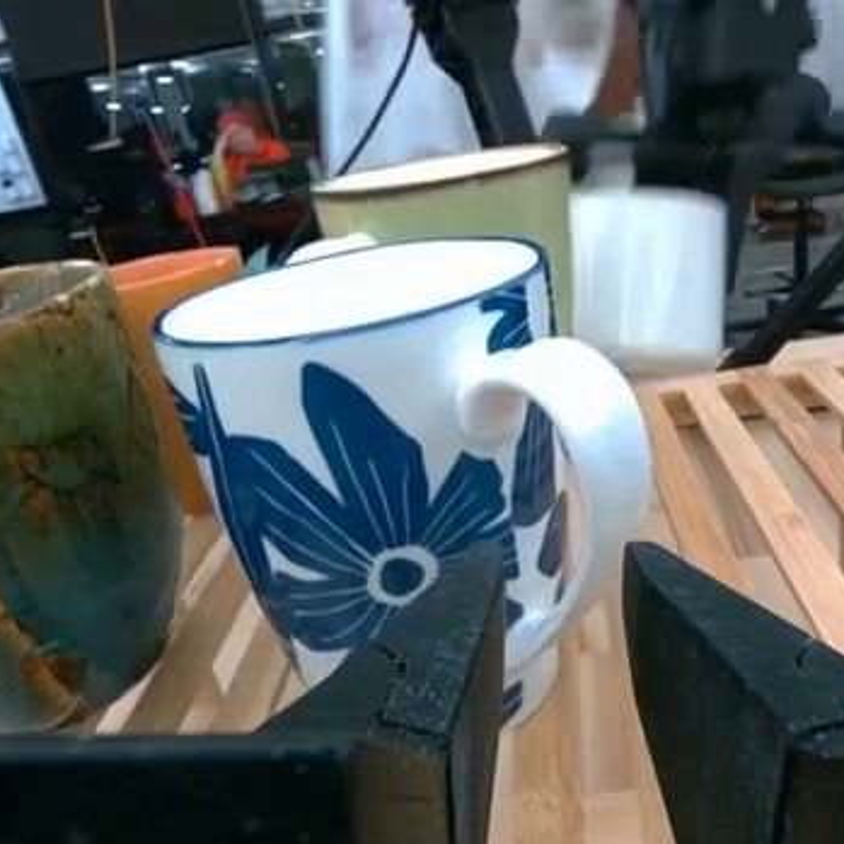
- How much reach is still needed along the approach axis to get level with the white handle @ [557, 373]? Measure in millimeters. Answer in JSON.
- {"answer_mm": 25}
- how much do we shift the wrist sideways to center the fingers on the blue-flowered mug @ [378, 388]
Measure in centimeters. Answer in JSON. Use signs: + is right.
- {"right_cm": -3.0}
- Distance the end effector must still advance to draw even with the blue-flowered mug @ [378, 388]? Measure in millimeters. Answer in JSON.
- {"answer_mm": 35}
